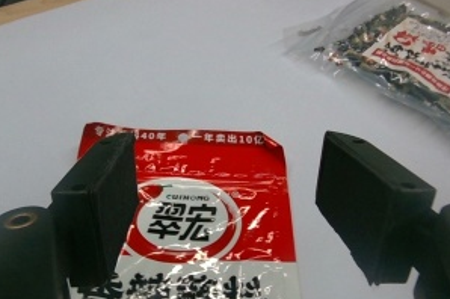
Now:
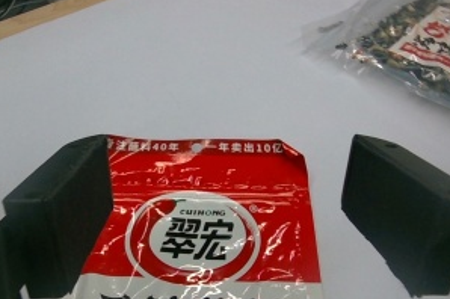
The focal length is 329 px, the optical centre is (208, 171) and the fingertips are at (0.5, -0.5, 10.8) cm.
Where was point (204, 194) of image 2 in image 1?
[189, 180]
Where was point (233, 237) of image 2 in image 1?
[216, 221]
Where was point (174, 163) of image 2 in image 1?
[161, 152]
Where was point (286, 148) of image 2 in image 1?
[266, 140]
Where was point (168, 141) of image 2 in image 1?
[156, 130]
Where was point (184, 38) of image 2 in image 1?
[172, 35]
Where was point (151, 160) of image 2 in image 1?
[140, 148]
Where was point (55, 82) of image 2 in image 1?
[44, 72]
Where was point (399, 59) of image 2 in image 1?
[371, 63]
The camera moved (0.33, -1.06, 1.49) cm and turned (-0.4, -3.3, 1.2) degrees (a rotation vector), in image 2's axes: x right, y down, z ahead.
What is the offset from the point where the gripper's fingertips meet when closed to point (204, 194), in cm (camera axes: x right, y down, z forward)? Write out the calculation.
Match in image 1: (189, 180)
Lens distortion: small
Without the rotation = (189, 180) rotated by (0.4, 3.3, -1.2) degrees = (208, 178)
Parallax in y = 178 - 194 = -16 px
Pixels from centre = 178 - 171 = 7 px
Depth = (focal length × move down - pixels from centre × move ahead) / parallax = (329 × (-1.06) - 7 × 1.49) / (-16) = (-348.74 - 10.43) / (-16) = -359.17 / (-16) = 22.4 cm
Right of the camera = (x - centre x) × depth / focal length = (204 - 208) × 22.4 / 329 = -0.3 cm
Down from the camera = (y - centre y) × depth / focal length = (194 - 171) × 22.4 / 329 = 1.6 cm
Offset = (right, down, depth) - fingertips = (-0.3, 1.6, 22.4) - (0.5, -0.5, 10.8) = (-0.8, 2.1, 11.6) cm
Between the fingers? no
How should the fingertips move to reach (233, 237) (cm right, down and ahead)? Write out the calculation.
Match in image 1: (216, 221)
Lens distortion: small
Without the rotation = (216, 221) rotated by (0.4, 3.3, -1.2) degrees = (236, 218)
Parallax in y = 218 - 237 = -19 px
Pixels from centre = 218 - 171 = 47 px
Depth = (focal length × move down - pixels from centre × move ahead) / parallax = (329 × (-1.06) - 47 × 1.49) / (-19) = (-348.74 - 70.03) / (-19) = -418.77 / (-19) = 22.0 cm
Right of the camera = (x - centre x) × depth / focal length = (233 - 208) × 22.0 / 329 = 1.7 cm
Down from the camera = (y - centre y) × depth / focal length = (237 - 171) × 22.0 / 329 = 4.4 cm
Offset = (right, down, depth) - fingertips = (1.7, 4.4, 22.0) - (0.5, -0.5, 10.8) = (1.2, 4.9, 11.2) cm
Between the fingers? no
